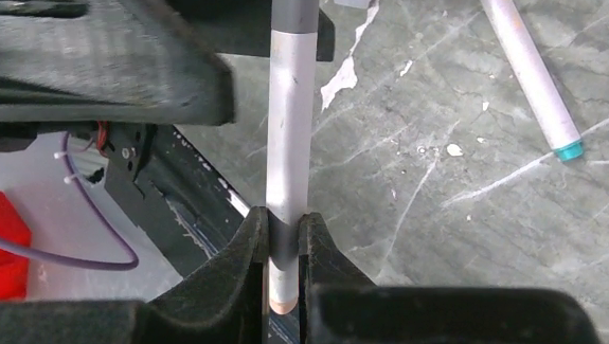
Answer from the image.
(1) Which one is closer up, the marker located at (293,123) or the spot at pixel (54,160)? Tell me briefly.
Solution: The marker located at (293,123) is the nearer one.
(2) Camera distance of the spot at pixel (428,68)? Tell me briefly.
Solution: 248 mm, roughly.
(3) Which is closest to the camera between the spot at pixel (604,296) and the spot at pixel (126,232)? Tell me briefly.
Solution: Pretty sure it's the spot at pixel (604,296).
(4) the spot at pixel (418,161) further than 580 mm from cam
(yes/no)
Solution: no
